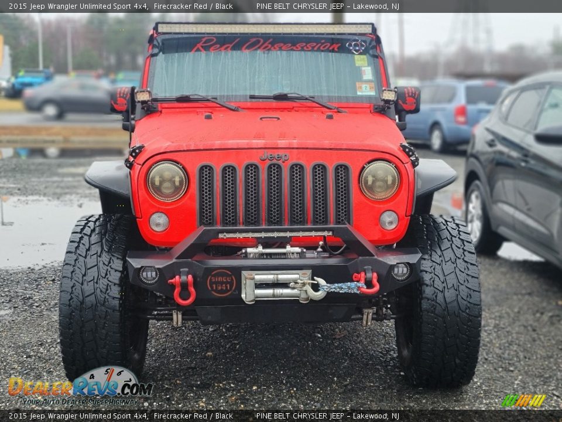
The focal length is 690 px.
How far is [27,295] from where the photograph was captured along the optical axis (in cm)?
418

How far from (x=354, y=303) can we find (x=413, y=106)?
6.11ft

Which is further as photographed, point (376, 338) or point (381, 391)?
point (376, 338)

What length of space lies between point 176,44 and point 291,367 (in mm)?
2319

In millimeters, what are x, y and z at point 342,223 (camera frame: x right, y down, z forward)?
(312, 64, 3533)

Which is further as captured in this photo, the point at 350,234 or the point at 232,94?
the point at 232,94

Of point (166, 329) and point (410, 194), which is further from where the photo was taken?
point (166, 329)

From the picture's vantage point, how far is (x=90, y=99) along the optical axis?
1346 centimetres

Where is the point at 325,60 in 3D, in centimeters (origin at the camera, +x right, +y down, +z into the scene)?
(30, -103, 475)

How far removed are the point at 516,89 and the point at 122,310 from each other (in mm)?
4753

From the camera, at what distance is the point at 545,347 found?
15.5ft

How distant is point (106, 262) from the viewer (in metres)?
3.58

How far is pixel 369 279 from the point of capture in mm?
3324

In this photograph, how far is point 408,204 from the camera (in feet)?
11.8

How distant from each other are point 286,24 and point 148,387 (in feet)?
8.76

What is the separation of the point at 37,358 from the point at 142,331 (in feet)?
2.16

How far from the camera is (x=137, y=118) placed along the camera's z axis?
461 centimetres

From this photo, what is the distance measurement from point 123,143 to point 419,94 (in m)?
4.74

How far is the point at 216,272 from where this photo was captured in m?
3.30

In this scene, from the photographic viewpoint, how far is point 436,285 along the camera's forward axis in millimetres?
3598

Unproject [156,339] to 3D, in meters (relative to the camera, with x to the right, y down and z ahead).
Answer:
(-0.82, 0.84, 4.55)
